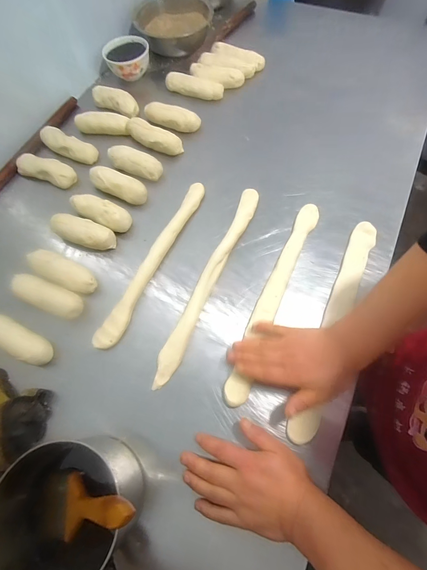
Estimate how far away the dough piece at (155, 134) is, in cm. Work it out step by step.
Endpoints: (126, 125), (183, 151)
True span ≈ 13.5 cm
Span in pixels = sqrt((183 - 126)^2 + (151 - 125)^2) = 63 px
Focal length ≈ 290 px
Distance from the camera = focal length * true span / span in pixels = 290 * 13.5 / 63 = 62.1 cm
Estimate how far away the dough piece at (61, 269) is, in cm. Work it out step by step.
Endpoints: (26, 254), (96, 287)
True span ≈ 13.3 cm
Span in pixels = sqrt((96 - 26)^2 + (287 - 254)^2) = 77 px
Distance from the camera = focal length * true span / span in pixels = 290 * 13.3 / 77 = 50.1 cm
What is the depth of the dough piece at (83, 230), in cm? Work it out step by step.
Endpoints: (50, 222), (116, 244)
True span ≈ 12.7 cm
Span in pixels = sqrt((116 - 50)^2 + (244 - 222)^2) = 70 px
Distance from the camera = focal length * true span / span in pixels = 290 * 12.7 / 70 = 52.6 cm
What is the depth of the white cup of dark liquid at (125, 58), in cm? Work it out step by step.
Endpoints: (102, 57), (149, 57)
True span ≈ 11.7 cm
Span in pixels = 149 - 102 = 47 px
Distance from the camera = focal length * true span / span in pixels = 290 * 11.7 / 47 = 72.2 cm
